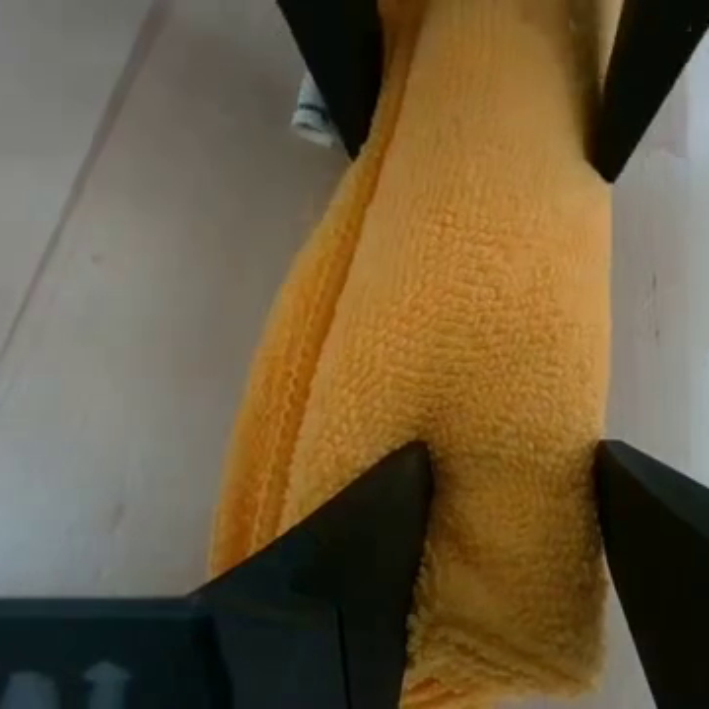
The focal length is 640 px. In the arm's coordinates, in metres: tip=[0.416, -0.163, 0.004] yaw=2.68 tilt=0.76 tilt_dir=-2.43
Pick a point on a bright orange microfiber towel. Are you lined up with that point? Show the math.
Bright orange microfiber towel: pixel (436, 343)
Spot straight below the gripper: (503, 471)
Gap right in the picture: about -0.013 m
Gap up in the picture: about 0.020 m
Picture right, in the arm's axes = (cos(yaw), sin(yaw)) = (cos(2.68), sin(2.68)) = (-0.895, 0.445)
Picture up, in the arm's axes = (-sin(yaw), cos(yaw)) = (-0.445, -0.895)
Move = gap right * picture right + gap up * picture up = -0.013 * (-0.895, 0.445) + 0.020 * (-0.445, -0.895) = (0.003, -0.024) m
New position = tip + move = (0.416, -0.163) + (0.003, -0.024) = (0.419, -0.187) m
Distance to move = sqrt(0.003^2 + (-0.024)^2) = 0.024 m
Lined up (within 0.02 m)? 0.024 >= 0.02, so no
